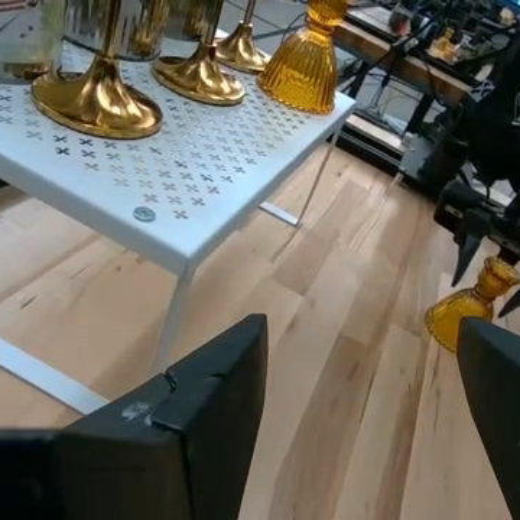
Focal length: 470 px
[request] Versus the slim gold stemmed holder at (90, 101), is the amber ribbed holder at (468, 304) further right or further left in the image?
[reply] right
[request] which way does the slim gold stemmed holder at (90, 101) move in the image to get to the amber ribbed holder at (468, 304), up or down?
[reply] down
[request] If the gripper picked up the amber ribbed holder at (468, 304), would it bring it closer to the camera or farther from the camera to place it at the slim gold stemmed holder at (90, 101)?
[reply] closer
